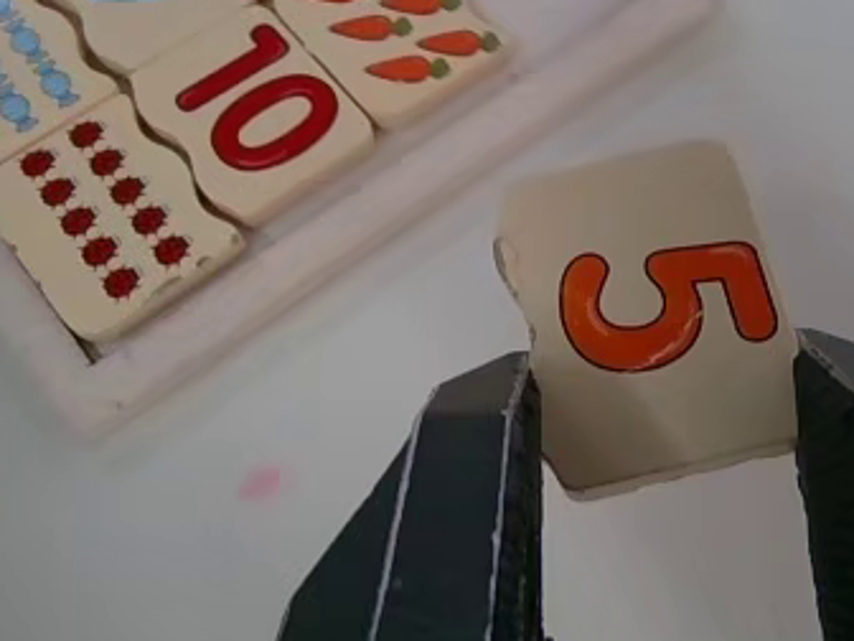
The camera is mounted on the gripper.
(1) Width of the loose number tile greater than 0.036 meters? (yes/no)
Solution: no
